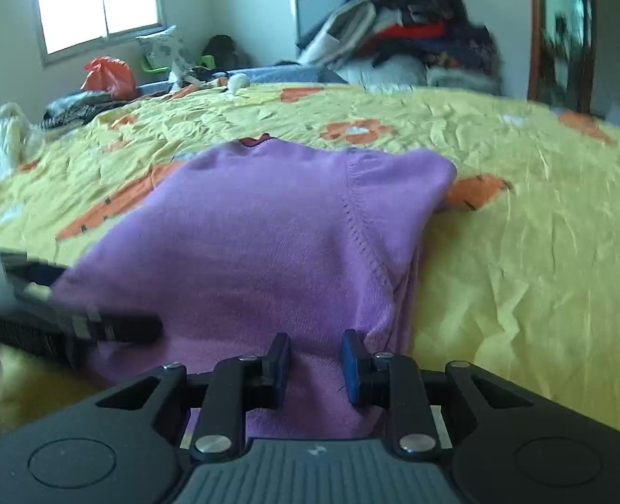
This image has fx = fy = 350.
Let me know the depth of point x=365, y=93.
25.1 inches
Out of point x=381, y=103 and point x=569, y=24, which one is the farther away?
point x=569, y=24
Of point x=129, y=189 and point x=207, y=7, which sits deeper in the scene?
point x=207, y=7
